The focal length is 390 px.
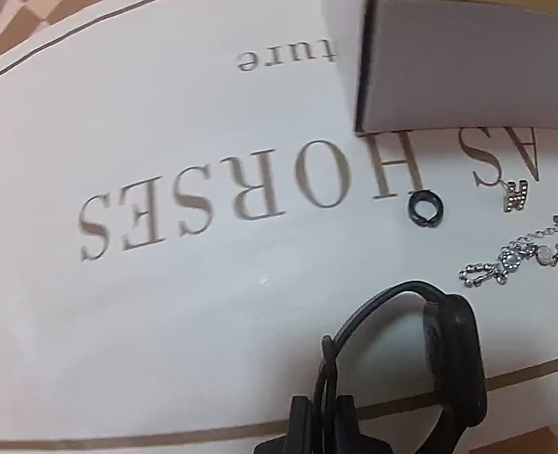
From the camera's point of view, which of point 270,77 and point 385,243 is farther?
point 270,77

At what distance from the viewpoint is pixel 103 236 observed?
0.495 feet

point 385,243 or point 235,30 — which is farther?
point 235,30

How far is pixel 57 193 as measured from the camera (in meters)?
0.16

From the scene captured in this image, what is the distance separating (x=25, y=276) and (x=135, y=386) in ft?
0.25

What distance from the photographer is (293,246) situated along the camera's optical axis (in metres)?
0.14

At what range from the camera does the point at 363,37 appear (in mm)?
98

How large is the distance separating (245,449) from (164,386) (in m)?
0.04

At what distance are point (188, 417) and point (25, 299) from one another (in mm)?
94

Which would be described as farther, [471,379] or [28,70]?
[28,70]

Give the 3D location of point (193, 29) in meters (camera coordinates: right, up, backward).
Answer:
(-0.045, 0.103, -0.180)

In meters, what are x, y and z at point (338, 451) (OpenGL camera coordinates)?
(0.014, -0.053, -0.081)

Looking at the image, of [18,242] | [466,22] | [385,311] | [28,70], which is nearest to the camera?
[466,22]

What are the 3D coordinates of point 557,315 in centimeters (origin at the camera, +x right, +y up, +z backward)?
(10.5, -2.9, -11.8)

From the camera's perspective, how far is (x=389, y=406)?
0.386 ft

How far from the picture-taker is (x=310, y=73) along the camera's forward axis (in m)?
0.16

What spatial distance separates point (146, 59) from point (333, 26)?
9.1cm

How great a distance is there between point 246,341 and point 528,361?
10.4cm

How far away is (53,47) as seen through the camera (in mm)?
197

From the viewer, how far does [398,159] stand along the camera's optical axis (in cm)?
14.4

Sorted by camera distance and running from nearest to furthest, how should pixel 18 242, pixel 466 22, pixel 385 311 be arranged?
pixel 466 22, pixel 385 311, pixel 18 242

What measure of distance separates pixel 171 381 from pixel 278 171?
0.09m

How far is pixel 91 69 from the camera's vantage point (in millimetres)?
183
